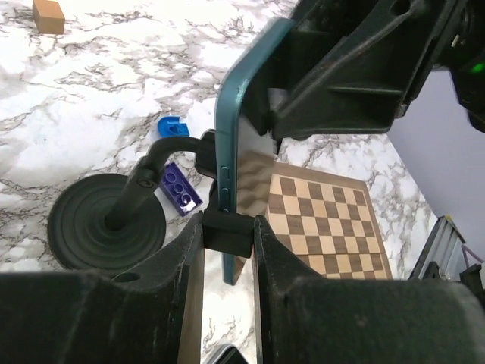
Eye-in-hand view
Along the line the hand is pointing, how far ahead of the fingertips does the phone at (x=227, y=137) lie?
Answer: Still 0.9 cm.
